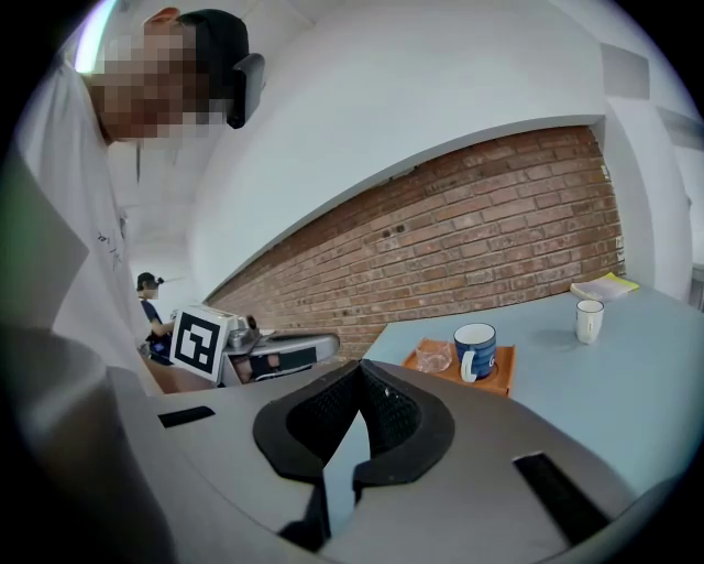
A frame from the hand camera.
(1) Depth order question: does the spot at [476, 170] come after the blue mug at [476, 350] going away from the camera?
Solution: Yes.
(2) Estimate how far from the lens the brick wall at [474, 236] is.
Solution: 577 mm.
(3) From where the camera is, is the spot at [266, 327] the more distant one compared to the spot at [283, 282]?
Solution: Yes.
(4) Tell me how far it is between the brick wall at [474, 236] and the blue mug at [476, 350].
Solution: 526 mm.
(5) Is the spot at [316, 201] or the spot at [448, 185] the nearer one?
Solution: The spot at [448, 185].
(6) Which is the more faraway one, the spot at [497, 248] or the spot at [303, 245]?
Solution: The spot at [303, 245].
